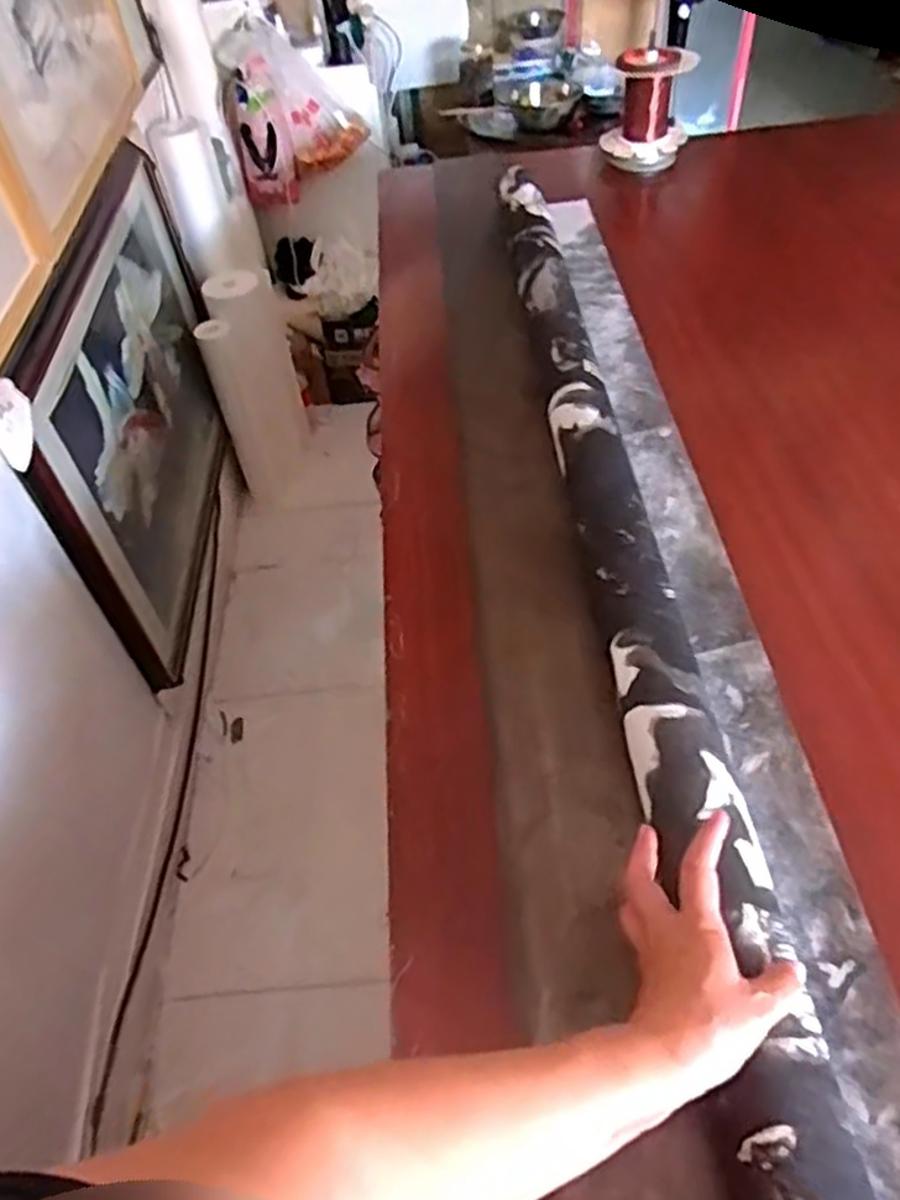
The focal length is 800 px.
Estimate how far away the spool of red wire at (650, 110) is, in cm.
143.1
